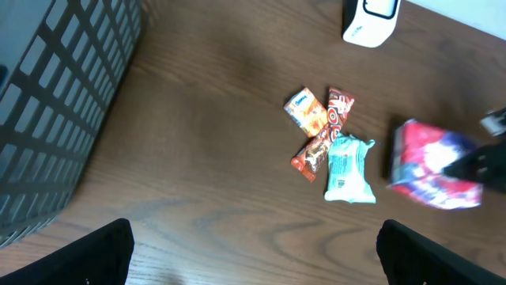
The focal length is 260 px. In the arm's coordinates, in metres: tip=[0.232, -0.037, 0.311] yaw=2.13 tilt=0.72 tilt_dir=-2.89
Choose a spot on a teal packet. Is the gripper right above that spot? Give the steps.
Teal packet: at (349, 188)
Going straight down, the gripper lands at: (198, 208)
Gap right in the image ~ 0.244 m
Gap up in the image ~ 0.034 m
Image right, in the arm's axes = (cos(yaw), sin(yaw)) = (cos(2.13), sin(2.13)) = (-0.531, 0.848)
Image up, in the arm's axes = (-sin(yaw), cos(yaw)) = (-0.848, -0.531)
Move = gap right * image right + gap up * image up = 0.244 * (-0.531, 0.848) + 0.034 * (-0.848, -0.531) = (-0.158, 0.189) m
Goal = tip + move = (0.232, -0.037) + (-0.158, 0.189) = (0.074, 0.152) m
Length of the move = sqrt((-0.158)**2 + 0.189**2) = 0.246 m
Lined up (within 0.02 m)? 0.246 >= 0.02, so no
